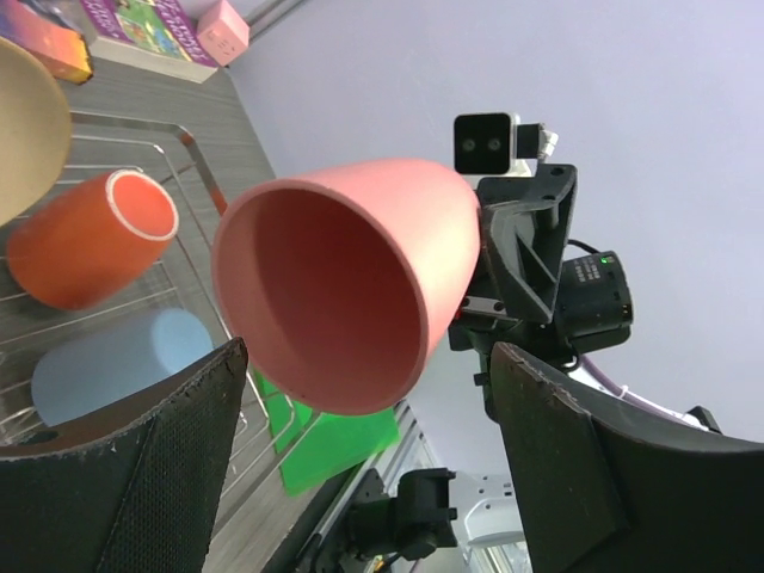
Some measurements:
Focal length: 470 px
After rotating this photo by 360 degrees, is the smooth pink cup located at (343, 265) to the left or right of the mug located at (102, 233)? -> Right.
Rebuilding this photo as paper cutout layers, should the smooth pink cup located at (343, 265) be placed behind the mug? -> No.
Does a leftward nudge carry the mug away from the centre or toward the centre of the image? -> Away from the centre.
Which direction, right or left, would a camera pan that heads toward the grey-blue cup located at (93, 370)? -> Left.
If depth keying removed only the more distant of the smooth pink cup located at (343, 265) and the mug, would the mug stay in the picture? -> No.
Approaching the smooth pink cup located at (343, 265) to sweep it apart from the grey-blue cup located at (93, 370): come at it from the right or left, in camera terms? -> Left.
